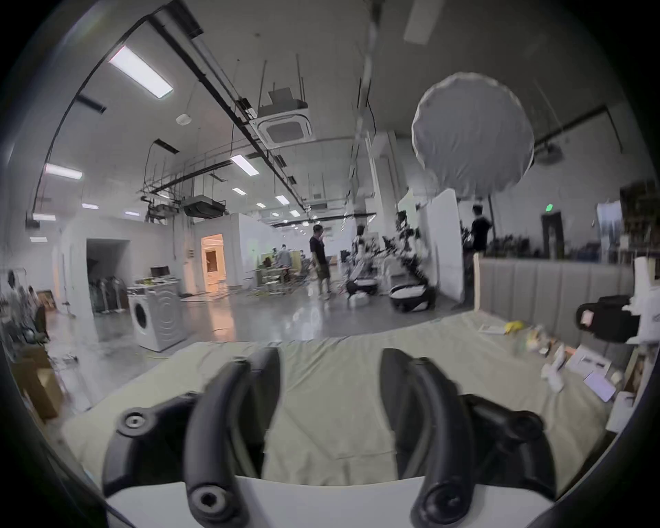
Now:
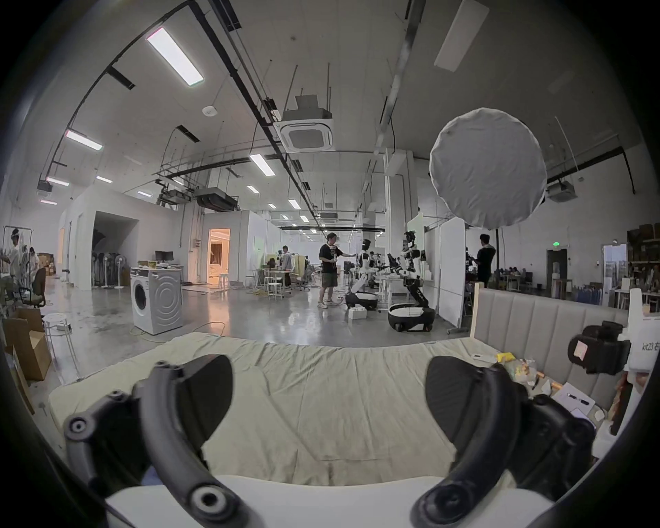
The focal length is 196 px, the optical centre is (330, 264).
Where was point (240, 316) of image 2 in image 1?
[243, 320]
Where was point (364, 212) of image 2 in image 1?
[353, 199]
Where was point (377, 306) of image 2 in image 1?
[378, 291]
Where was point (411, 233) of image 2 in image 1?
[403, 213]
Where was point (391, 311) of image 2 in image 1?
[392, 294]
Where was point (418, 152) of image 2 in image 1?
[400, 130]
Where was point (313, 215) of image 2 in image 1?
[303, 208]
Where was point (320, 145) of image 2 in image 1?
[299, 137]
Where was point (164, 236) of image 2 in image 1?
[157, 252]
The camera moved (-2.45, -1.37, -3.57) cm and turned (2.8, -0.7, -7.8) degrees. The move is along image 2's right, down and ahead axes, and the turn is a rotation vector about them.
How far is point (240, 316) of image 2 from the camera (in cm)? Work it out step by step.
Match in image 1: (243, 320)
Lens distortion: too large to triangulate
Depth by eye: about 334.5 cm
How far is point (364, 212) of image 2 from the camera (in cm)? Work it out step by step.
Match in image 1: (353, 199)
Lens distortion: small
With the camera's turn undone = (353, 199) rotated by (-2.8, 0.7, 7.8) degrees = (363, 213)
Shift in x = 363 - 364 = -1 px, too small to triangulate
Depth by eye: about 779.7 cm
